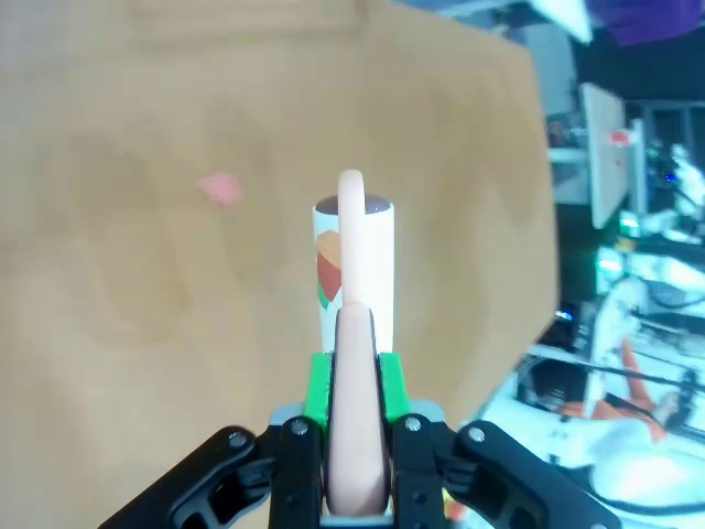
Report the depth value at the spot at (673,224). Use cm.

Somewhere near 180.7 cm.

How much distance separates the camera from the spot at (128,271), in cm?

Somewhere near 24.2 cm.

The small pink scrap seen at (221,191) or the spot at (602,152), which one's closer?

That would be the small pink scrap seen at (221,191).

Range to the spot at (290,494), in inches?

3.4 in from the camera.

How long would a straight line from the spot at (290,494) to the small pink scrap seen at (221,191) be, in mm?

244 mm

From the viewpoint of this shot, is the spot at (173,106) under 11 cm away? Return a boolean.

False

